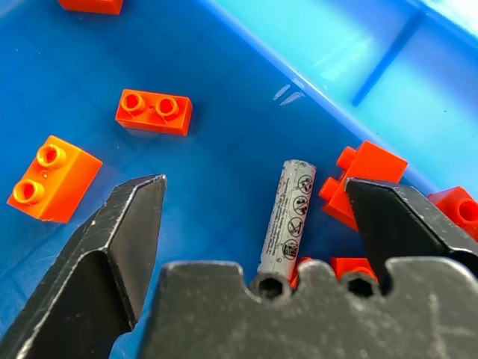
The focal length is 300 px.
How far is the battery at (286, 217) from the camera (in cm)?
12.4
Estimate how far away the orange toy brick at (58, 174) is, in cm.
11.7
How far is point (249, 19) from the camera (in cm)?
15.3
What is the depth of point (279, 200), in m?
0.13
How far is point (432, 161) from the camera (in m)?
0.13
